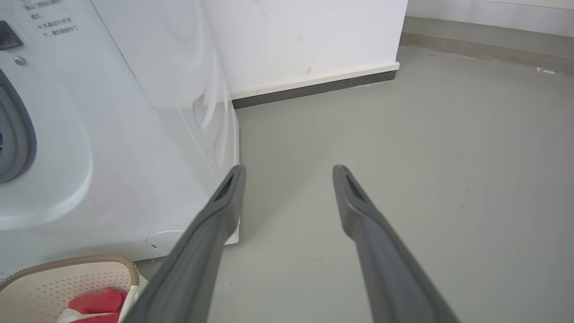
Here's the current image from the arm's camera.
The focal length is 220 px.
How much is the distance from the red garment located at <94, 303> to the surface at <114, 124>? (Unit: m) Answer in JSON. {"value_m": 0.389}
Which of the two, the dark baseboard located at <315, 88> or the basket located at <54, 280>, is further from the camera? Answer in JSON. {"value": "dark baseboard"}
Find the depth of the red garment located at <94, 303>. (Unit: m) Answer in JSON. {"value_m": 0.399}
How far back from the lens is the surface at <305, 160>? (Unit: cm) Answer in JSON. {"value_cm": 69.0}
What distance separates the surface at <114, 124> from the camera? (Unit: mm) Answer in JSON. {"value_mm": 240}
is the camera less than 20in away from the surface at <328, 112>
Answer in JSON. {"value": false}
